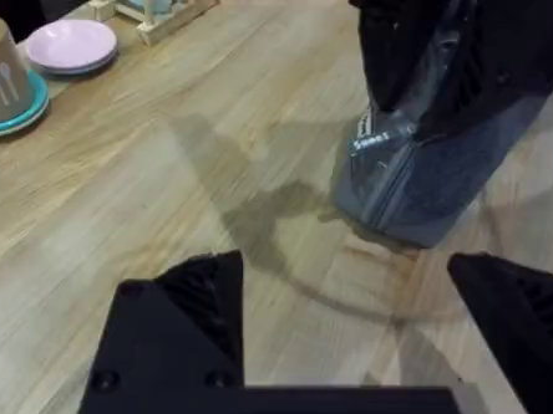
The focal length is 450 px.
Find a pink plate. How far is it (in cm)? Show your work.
Pixel: (71, 42)
Opposite edges: (26, 44), (115, 44)
Apparent size = 115 - 26 = 89 px
True size ~ 7.8 cm
Distance from the camera = focal length * true size / apparent size = 450 * 7.8 / 89 = 39.4 cm
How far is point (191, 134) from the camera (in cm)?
36.1
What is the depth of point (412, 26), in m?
0.221
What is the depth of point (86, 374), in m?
0.245
